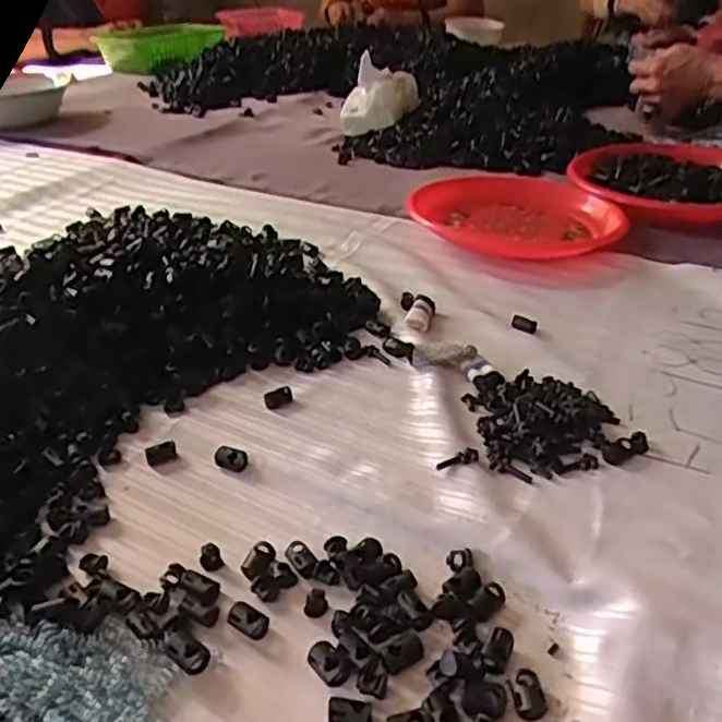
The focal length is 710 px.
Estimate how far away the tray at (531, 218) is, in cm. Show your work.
Edge pixels: (410, 216), (627, 216)
Real size ≈ 21.3 cm
Apparent size = 627 − 410 = 217 px
Depth = focal length × real size ÷ apparent size = 710 × 21.3 ÷ 217 = 69.7 cm
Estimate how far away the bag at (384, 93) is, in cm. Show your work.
Edge pixels: (371, 56), (342, 132)
Real size ≈ 11.8 cm
Apparent size = √((371 − 342)² + (132 − 56)²) = 81 px
Depth = focal length × real size ÷ apparent size = 710 × 11.8 ÷ 81 = 103.4 cm
